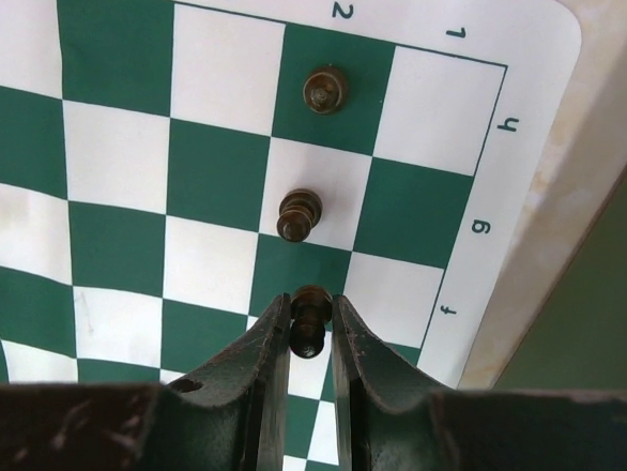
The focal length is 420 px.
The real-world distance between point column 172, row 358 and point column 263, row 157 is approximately 10.0 cm.
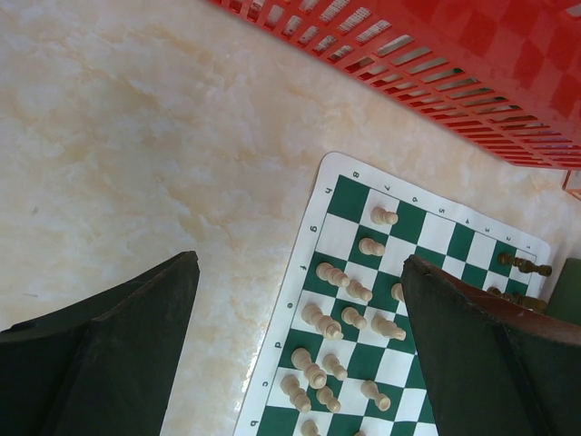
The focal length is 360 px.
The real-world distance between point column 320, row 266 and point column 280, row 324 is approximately 6.3 cm.
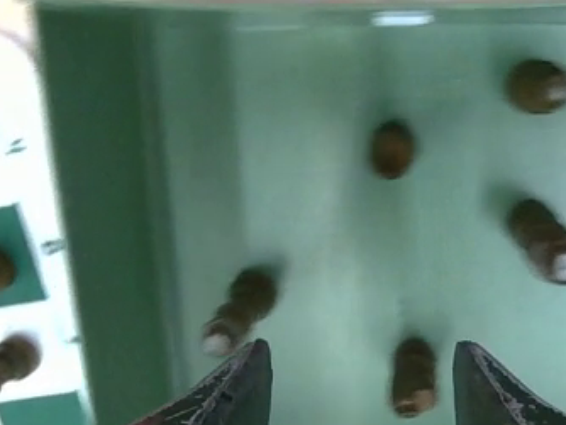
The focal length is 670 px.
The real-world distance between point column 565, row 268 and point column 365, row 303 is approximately 8.5 cm.
